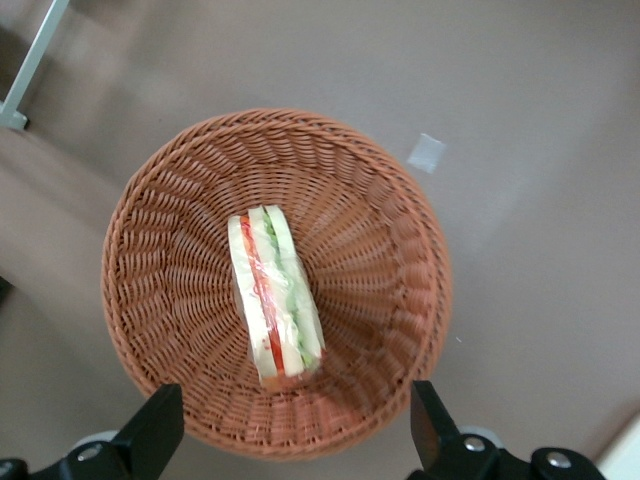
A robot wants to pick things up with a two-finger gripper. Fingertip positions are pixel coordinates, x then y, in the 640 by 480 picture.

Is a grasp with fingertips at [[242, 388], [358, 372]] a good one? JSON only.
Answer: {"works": false, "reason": "slips"}

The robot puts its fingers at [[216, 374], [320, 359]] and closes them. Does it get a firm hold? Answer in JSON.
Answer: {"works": false, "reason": "finger_hits_object"}

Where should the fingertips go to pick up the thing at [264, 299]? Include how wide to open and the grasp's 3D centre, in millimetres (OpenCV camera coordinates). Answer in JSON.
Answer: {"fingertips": [[231, 339], [347, 319]], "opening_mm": 86, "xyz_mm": [-25, 60, 279]}

